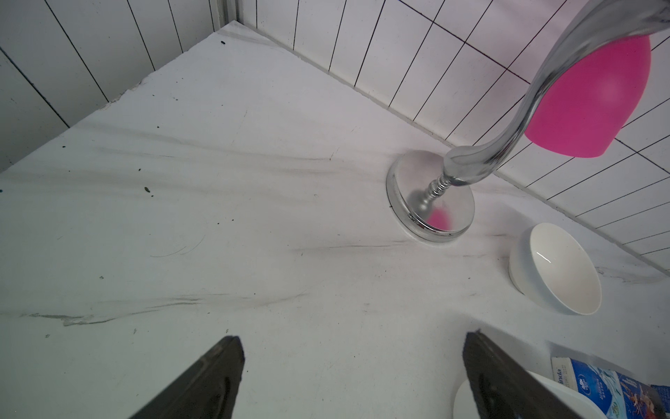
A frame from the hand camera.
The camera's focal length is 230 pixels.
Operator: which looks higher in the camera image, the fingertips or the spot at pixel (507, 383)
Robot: The fingertips
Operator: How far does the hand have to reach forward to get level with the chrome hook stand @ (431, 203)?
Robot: 0.249 m
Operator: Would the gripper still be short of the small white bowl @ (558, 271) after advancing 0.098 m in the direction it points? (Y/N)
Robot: Y
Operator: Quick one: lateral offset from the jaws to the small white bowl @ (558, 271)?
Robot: Right by 0.330 m
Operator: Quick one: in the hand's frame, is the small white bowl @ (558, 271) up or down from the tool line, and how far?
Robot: Down by 0.153 m
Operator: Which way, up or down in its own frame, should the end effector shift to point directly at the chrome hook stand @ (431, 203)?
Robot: Down
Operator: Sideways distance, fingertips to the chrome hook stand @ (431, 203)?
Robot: Right by 0.130 m
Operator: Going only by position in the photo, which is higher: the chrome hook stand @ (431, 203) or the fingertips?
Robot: The chrome hook stand @ (431, 203)
